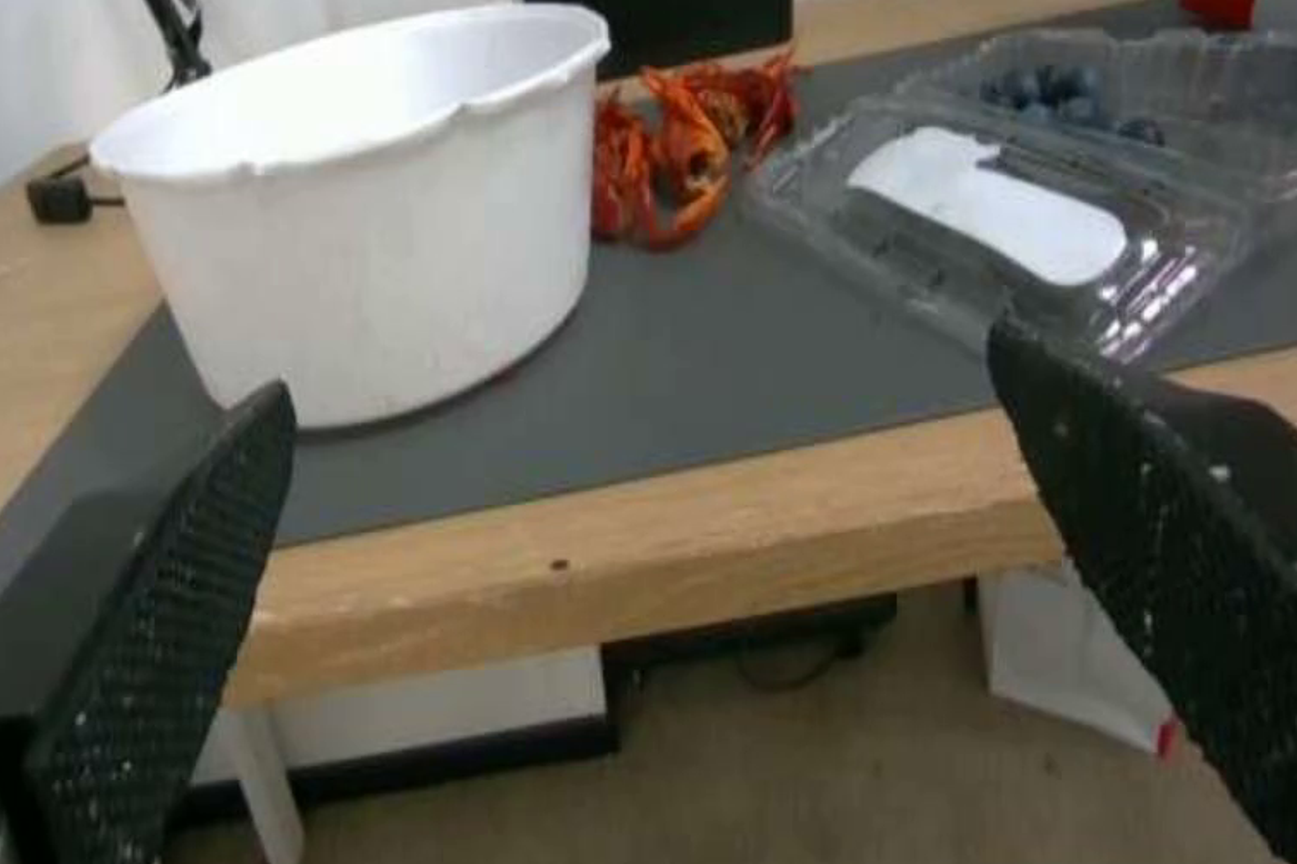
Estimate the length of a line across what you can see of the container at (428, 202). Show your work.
Physical size ~ 17.7 cm
Edges: (163, 291), (590, 148)
Size in the image = sqrt((590 - 163)**2 + (291 - 148)**2) = 450 px
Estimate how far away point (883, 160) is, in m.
0.391
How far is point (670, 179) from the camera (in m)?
0.474
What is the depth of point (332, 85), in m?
0.472
